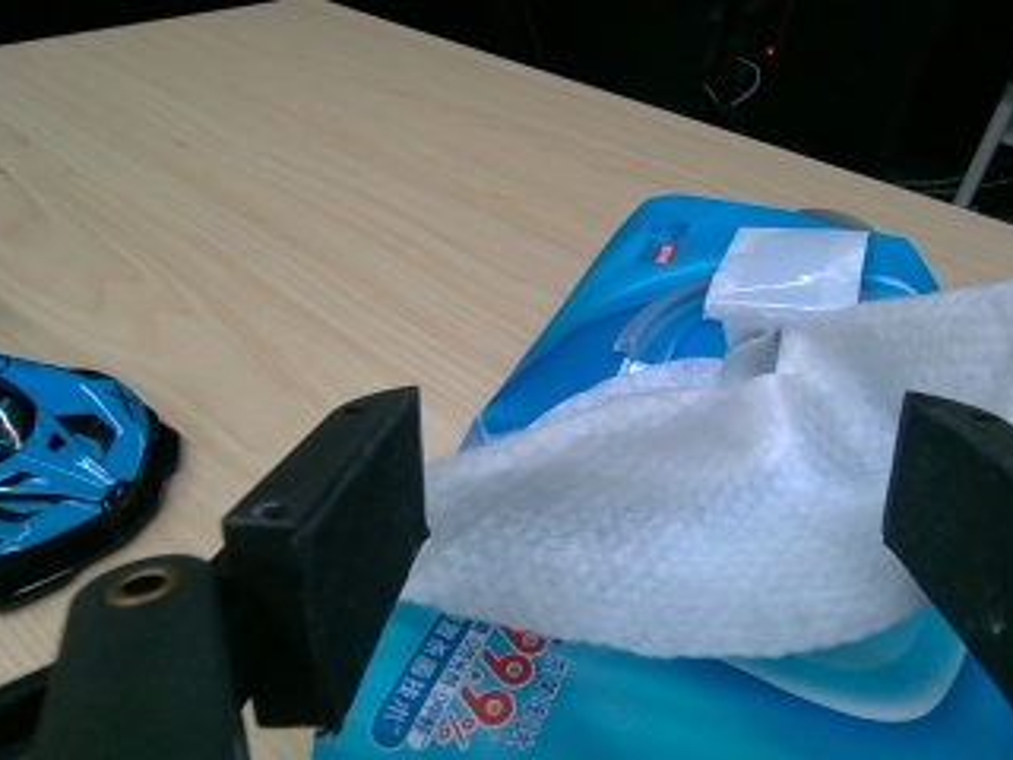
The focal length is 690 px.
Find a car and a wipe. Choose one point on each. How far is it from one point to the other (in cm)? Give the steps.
Car: at (45, 448), depth ~ 19.3 cm
Wipe: at (656, 530), depth ~ 12.1 cm
Difference across the image ~ 16.5 cm
Depth difference = 19.3 - 12.1 = 7.2 cm
Total distance = sqrt(difference across the image**2 + depth difference**2) = sqrt(16.5**2 + 7.2**2) = 18.0 cm
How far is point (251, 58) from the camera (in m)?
0.508
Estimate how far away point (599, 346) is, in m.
0.179
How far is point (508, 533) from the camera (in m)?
0.117
